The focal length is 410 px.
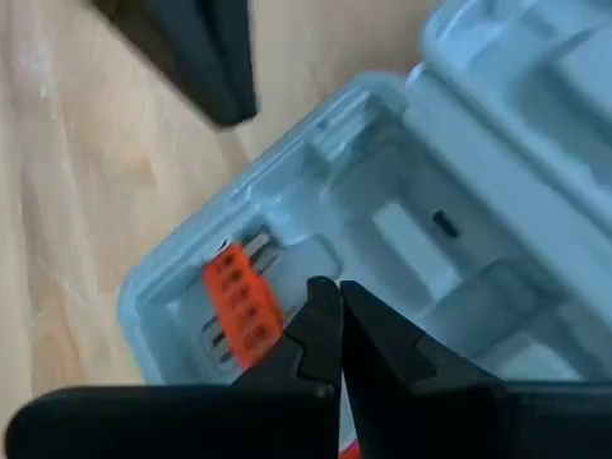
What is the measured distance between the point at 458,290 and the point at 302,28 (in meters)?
0.124

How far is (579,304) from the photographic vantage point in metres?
0.101

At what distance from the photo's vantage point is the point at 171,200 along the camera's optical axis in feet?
0.581

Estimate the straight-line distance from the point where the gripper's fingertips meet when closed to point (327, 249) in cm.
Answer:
3.2

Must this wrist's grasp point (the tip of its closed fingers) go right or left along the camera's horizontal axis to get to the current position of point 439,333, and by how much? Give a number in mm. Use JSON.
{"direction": "right", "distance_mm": 30}

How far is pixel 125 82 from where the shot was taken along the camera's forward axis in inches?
8.05

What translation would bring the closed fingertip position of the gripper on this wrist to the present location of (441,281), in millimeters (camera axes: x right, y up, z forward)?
(30, 4, 14)

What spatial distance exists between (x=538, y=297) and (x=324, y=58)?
0.384ft

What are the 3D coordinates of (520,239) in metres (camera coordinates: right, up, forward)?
(0.056, -0.002, 0.108)

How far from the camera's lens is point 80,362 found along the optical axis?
0.174 meters

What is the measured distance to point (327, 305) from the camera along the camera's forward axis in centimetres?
8.7

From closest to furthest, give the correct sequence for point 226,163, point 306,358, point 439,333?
point 306,358 → point 439,333 → point 226,163

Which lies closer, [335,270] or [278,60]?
[335,270]

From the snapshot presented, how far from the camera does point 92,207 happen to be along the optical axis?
193mm

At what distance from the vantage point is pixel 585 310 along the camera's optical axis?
10.0 cm

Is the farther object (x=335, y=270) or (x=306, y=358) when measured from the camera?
(x=335, y=270)

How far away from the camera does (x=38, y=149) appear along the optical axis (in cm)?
21.7

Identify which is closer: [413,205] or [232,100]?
[232,100]

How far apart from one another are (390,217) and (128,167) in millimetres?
127

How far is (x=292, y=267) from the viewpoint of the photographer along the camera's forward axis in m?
0.139

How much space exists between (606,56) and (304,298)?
0.380ft

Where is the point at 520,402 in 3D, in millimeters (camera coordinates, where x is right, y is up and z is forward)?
(18, -14, 34)

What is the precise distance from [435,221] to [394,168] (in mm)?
23

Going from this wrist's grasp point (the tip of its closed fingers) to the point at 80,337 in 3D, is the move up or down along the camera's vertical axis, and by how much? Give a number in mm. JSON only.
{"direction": "down", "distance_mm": 28}

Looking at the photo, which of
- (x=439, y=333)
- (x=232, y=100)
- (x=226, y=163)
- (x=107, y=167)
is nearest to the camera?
(x=232, y=100)

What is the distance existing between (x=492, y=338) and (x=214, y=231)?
90 mm

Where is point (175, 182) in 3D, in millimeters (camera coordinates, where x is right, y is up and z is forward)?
(-57, 20, 179)
